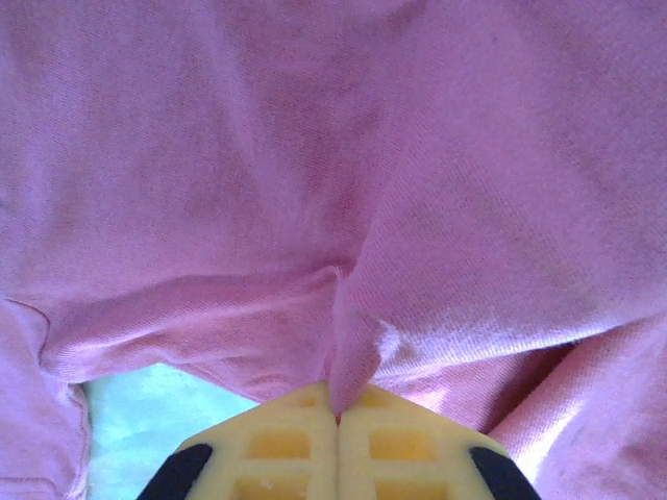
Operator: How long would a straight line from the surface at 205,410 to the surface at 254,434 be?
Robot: 90 millimeters
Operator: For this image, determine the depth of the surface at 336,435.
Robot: 67 millimeters
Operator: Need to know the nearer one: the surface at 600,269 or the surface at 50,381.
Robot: the surface at 600,269
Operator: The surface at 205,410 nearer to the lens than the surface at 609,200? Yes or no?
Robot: no
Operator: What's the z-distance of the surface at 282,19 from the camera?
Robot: 106 millimeters
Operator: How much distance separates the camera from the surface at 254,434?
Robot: 70 millimeters
